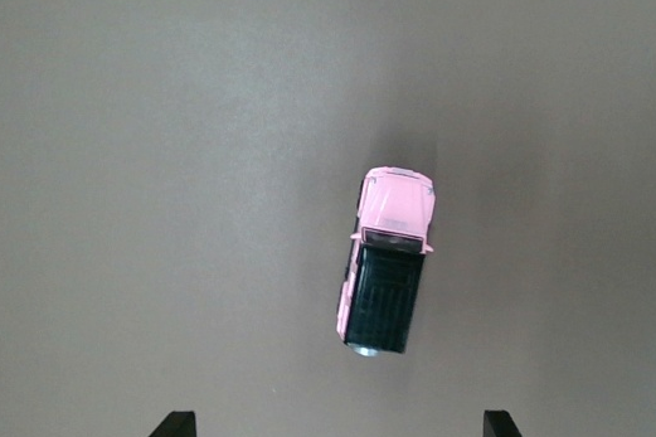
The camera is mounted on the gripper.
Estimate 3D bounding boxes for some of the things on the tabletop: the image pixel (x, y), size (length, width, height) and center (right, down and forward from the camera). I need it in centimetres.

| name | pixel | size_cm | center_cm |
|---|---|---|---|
| pink toy car | [395, 207] | [12.4, 5.0, 4.8] | [3.9, 2.7, 33.9] |

